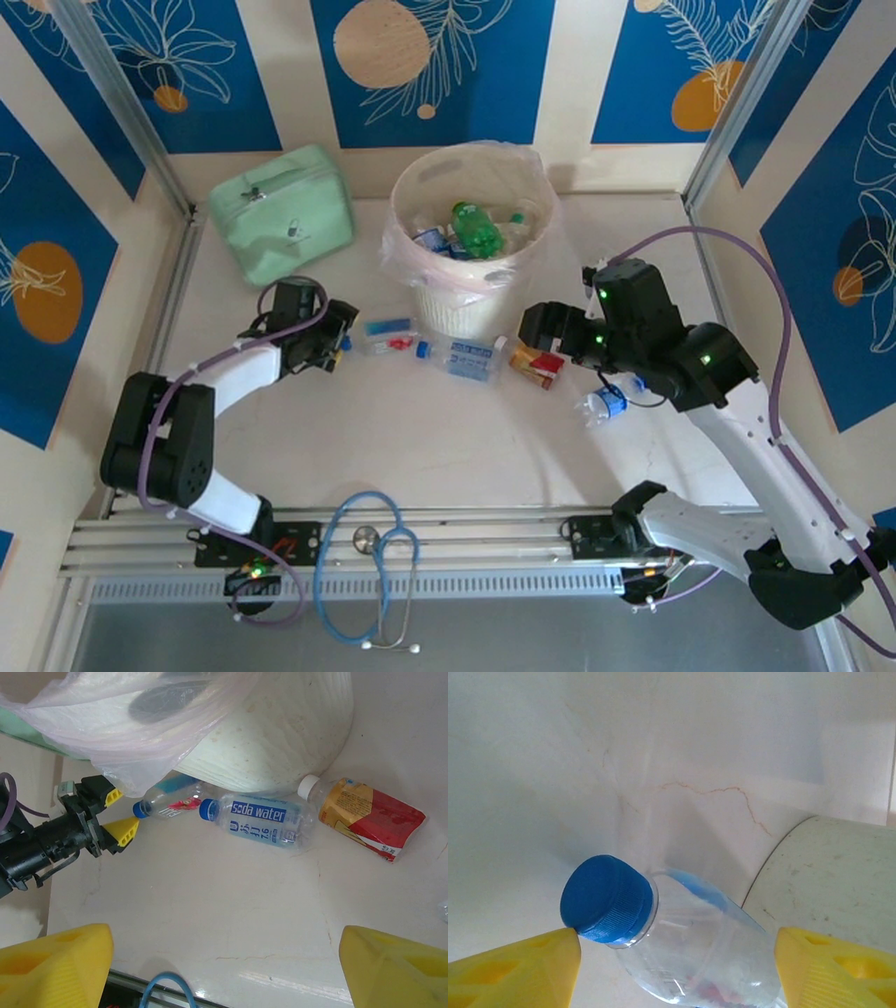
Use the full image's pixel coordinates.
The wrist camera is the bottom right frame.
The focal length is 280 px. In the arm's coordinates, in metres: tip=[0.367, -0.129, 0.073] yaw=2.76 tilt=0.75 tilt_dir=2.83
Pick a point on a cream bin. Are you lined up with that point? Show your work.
Cream bin: pixel (826, 874)
Going straight down, the gripper lands at: (653, 924)
Error right in the image: about 0.146 m
Error up in the image: about -0.033 m (measured in the arm's xy plane; from this camera angle, the point appears above the landing spot)
Image right, in the arm's axes = (cos(yaw), sin(yaw)) = (cos(2.76), sin(2.76)) = (-0.928, 0.372)
Image up, in the arm's axes = (-sin(yaw), cos(yaw)) = (-0.372, -0.928)
Move = error right * image right + error up * image up = 0.146 * (-0.928, 0.372) + (-0.033) * (-0.372, -0.928) = (-0.123, 0.085) m
Target = tip + move = (0.367, -0.129) + (-0.123, 0.085) = (0.244, -0.044) m
Distance to move = sqrt((-0.123)^2 + 0.085^2) = 0.150 m
Lined up (within 0.02 m)? 0.150 >= 0.02, so no
